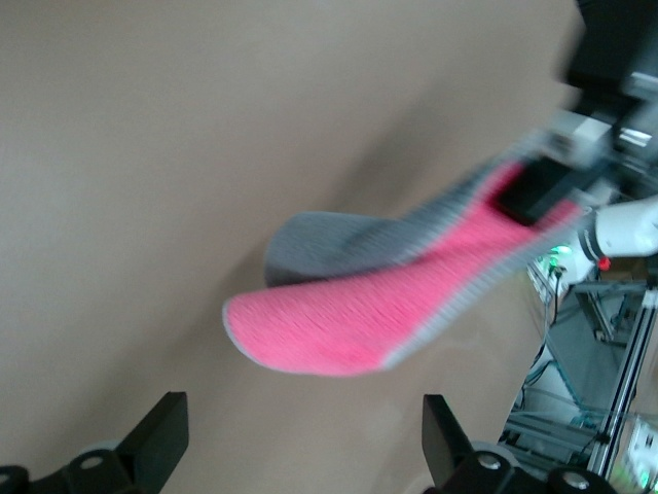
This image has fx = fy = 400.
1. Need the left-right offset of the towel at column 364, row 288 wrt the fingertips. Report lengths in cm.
Maybe 3.1 cm to the right.
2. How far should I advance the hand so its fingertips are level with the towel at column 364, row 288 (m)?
0.094 m from the fingertips.
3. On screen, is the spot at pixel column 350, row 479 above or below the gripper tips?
The spot at pixel column 350, row 479 appears below the gripper tips in the image.
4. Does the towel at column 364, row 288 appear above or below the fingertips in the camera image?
The towel at column 364, row 288 appears above the fingertips in the camera image.
